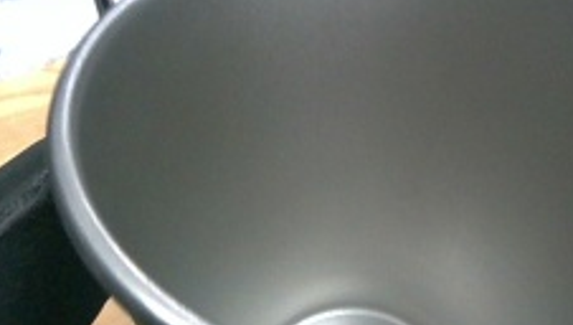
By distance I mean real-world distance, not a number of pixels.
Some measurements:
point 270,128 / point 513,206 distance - 2 in.
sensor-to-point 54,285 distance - 3 in.
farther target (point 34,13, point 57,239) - Point 34,13.
